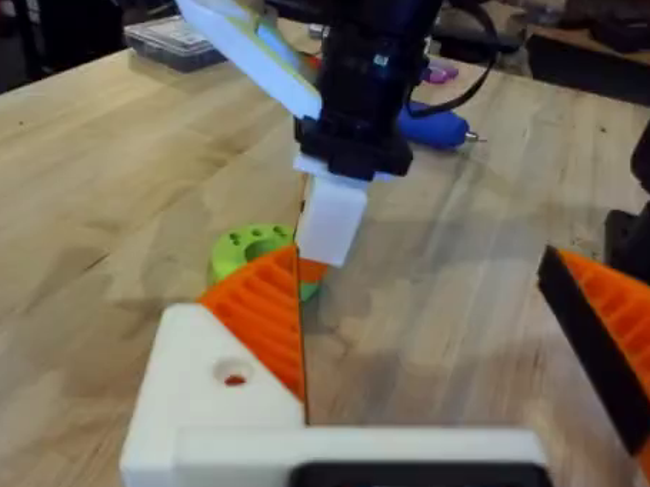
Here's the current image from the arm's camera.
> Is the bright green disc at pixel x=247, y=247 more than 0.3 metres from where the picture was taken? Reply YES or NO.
YES
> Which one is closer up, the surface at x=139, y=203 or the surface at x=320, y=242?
the surface at x=320, y=242
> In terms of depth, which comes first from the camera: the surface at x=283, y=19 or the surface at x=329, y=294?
the surface at x=329, y=294
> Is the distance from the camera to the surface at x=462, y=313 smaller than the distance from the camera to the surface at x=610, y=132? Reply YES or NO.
YES
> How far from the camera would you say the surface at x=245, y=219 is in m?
0.482 metres
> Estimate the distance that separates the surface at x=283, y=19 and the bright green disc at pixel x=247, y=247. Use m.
0.714 metres
